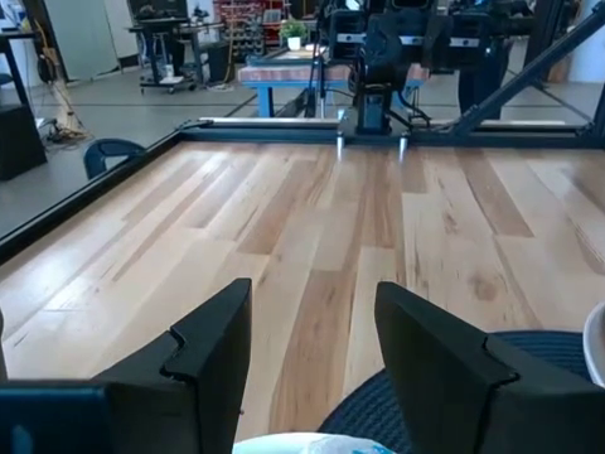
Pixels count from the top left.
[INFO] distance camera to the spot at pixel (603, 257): 405 millimetres
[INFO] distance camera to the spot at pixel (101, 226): 489 millimetres
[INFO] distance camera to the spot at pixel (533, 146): 709 millimetres
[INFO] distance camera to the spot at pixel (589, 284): 368 millimetres
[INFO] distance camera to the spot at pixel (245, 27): 4484 millimetres
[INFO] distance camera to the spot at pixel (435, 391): 76 millimetres
